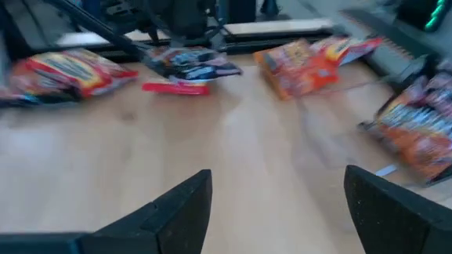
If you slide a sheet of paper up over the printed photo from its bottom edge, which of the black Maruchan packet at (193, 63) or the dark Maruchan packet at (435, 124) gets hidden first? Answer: the dark Maruchan packet
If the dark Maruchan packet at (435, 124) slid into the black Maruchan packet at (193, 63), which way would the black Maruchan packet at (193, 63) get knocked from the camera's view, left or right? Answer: left
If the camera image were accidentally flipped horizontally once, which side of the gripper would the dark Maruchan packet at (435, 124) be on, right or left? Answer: left
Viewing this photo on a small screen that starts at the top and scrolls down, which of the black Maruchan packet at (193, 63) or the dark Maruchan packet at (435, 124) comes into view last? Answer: the dark Maruchan packet
